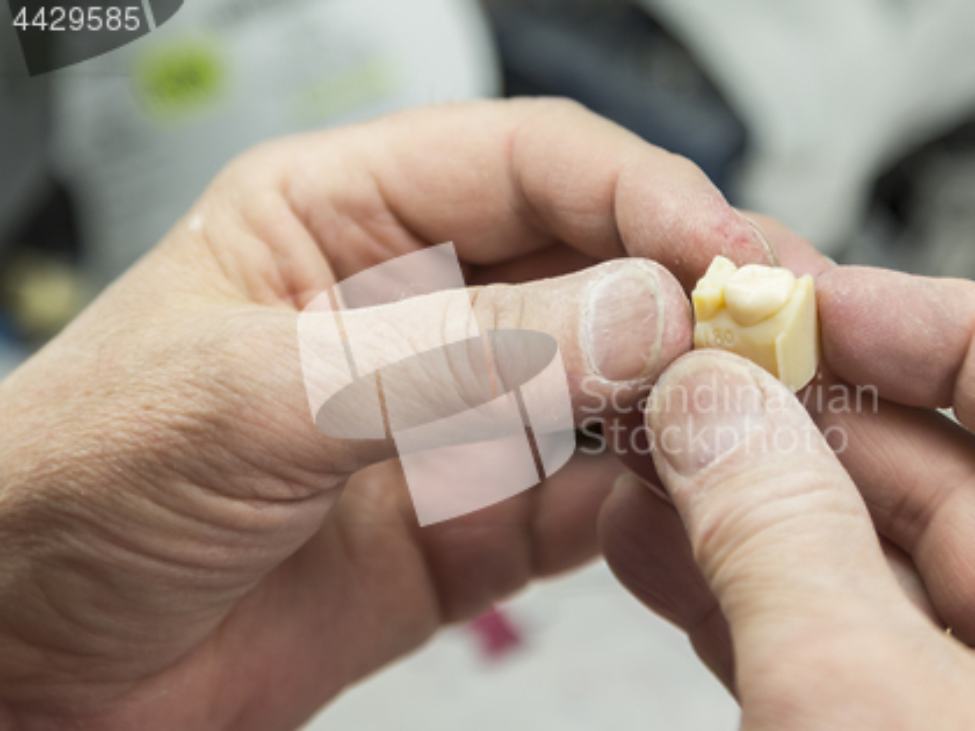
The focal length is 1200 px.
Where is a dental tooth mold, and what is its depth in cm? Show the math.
Pixel: (760, 319)
Edge pixels: (702, 277), (818, 358)
Size in the image = sqrt((818 - 702)^2 + (358 - 277)^2) = 141 px
Actual size ≈ 2.0 cm
Distance from the camera = focal length * actual size / size in the image = 1200 * 2.0 / 141 = 17.0 cm
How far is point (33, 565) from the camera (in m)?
0.184
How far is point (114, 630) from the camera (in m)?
0.195
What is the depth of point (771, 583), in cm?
15.0
